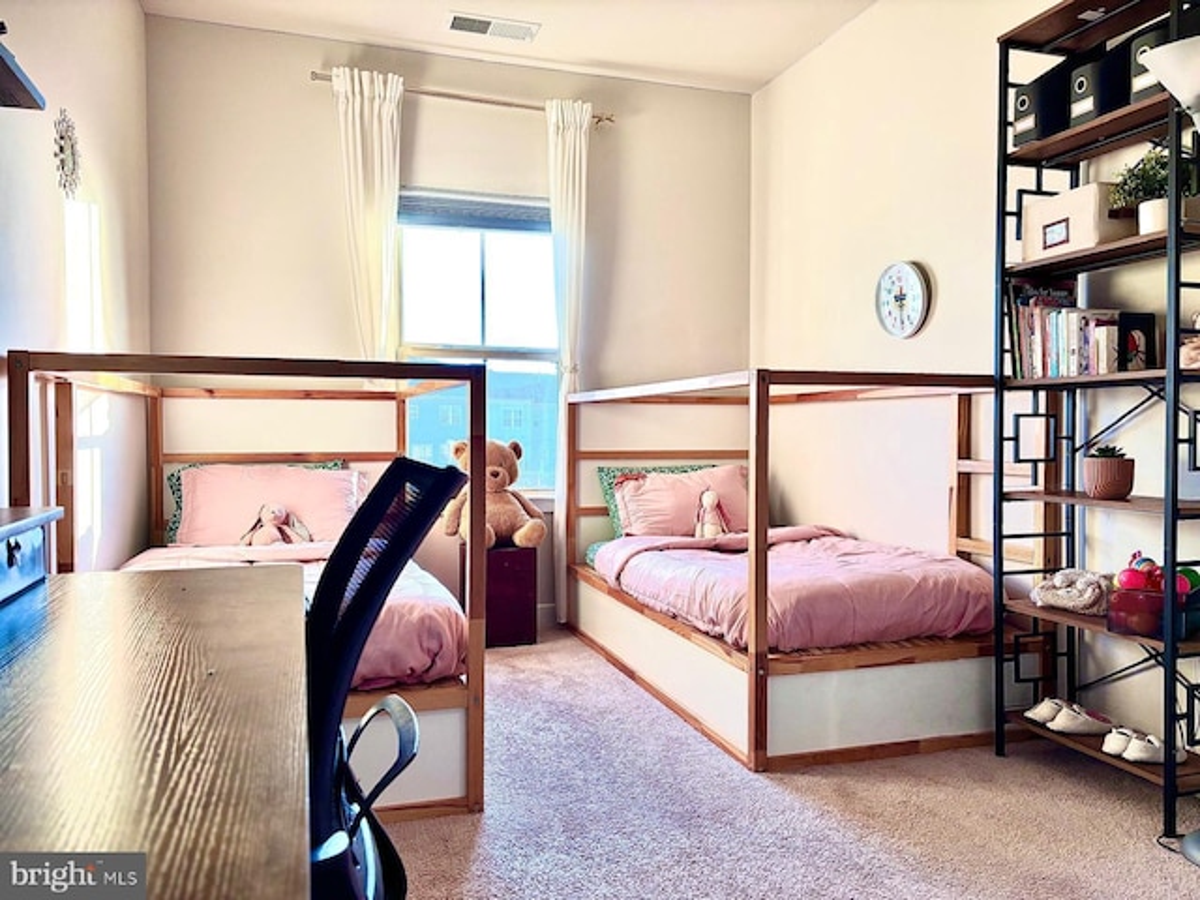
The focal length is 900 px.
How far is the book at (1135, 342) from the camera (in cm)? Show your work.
Opposite edges: (1137, 312), (1137, 371)
Actual span across the view: about 16.4 cm
Apparent span = 371 - 312 = 59 px
Distance = focal length * actual span / apparent span = 900 * 16.4 / 59 = 250.2 cm
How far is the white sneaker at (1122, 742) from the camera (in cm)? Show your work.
Opposite edges: (1130, 728), (1106, 753)
Actual span across the view: about 9.2 cm
Apparent span = sqrt((1130 - 1106)^2 + (753 - 728)^2) = 35 px
Distance = focal length * actual span / apparent span = 900 * 9.2 / 35 = 236.6 cm
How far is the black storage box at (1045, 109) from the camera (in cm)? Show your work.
Opposite edges: (1067, 61), (1014, 146)
Actual span across the view: about 29.2 cm
Apparent span = sqrt((1067 - 1014)^2 + (146 - 61)^2) = 100 px
Distance = focal length * actual span / apparent span = 900 * 29.2 / 100 = 262.8 cm
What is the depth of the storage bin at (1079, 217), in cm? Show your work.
Opposite edges: (1022, 236), (1134, 212)
Actual span across the view: about 32.2 cm
Apparent span = sqrt((1134 - 1022)^2 + (236 - 212)^2) = 115 px
Distance = focal length * actual span / apparent span = 900 * 32.2 / 115 = 252.0 cm
